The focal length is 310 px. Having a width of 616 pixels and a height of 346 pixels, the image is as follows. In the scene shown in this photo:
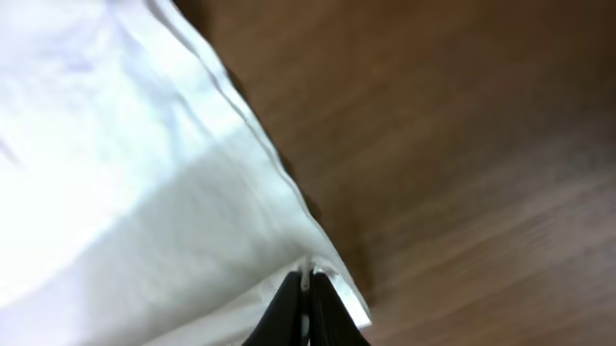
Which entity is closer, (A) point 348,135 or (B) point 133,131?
(A) point 348,135

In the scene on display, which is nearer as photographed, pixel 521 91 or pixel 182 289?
pixel 521 91

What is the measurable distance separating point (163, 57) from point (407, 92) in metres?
0.171

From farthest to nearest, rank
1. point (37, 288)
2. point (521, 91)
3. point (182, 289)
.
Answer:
point (37, 288)
point (182, 289)
point (521, 91)

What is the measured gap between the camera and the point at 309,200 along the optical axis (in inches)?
8.64

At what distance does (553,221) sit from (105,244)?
0.328 m

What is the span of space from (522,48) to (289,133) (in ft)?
0.490

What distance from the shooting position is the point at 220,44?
0.700 feet

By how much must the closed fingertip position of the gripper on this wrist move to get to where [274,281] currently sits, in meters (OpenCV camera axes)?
(-0.023, 0.047, 0.139)

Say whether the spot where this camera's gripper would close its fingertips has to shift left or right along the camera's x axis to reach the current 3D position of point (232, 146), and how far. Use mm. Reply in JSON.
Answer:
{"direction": "left", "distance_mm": 52}

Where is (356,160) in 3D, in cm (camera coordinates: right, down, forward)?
(3.4, -0.7, 20.9)

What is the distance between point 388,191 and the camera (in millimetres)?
208

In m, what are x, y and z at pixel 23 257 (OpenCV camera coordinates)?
(-0.251, 0.076, 0.275)

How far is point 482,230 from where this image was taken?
7.91 inches

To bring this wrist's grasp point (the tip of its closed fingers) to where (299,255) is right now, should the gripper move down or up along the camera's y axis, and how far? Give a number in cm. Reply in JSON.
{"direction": "down", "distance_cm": 2.6}

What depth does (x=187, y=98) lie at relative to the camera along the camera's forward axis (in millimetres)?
224

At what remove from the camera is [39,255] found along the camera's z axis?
271 mm

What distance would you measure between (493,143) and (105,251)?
30.2 centimetres

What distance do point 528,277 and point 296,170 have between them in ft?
0.547

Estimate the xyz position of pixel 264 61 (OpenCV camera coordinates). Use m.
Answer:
(-0.028, -0.074, 0.210)

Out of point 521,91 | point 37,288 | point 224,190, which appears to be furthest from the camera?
point 37,288

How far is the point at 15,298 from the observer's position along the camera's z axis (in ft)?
0.933

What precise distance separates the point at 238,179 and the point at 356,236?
0.307 ft

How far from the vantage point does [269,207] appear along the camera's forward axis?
22.6cm

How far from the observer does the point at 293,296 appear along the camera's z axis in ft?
0.244

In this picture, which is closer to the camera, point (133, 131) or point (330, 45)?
point (330, 45)

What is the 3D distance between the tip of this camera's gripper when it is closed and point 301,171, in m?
0.127
